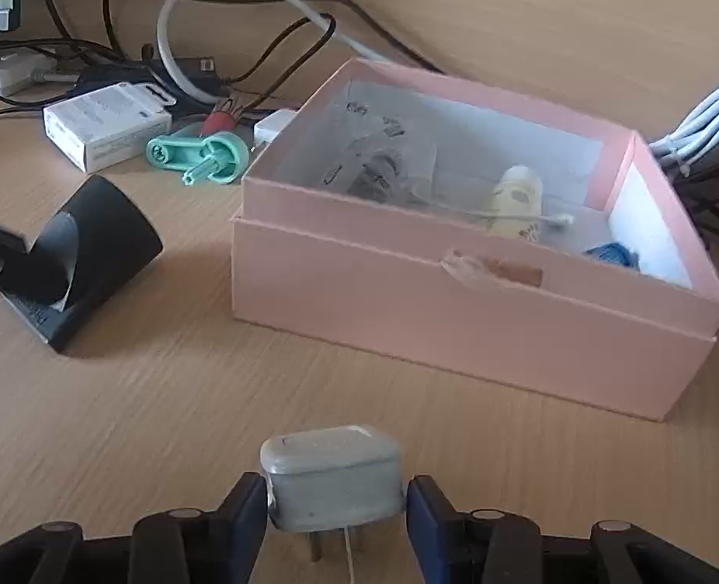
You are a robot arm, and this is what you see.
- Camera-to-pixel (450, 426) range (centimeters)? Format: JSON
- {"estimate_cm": 22.0}
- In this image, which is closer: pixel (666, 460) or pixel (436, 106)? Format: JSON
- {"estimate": "pixel (666, 460)"}
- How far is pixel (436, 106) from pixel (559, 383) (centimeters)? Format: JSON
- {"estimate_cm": 21.0}
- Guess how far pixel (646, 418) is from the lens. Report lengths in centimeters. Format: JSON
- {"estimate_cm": 23.5}
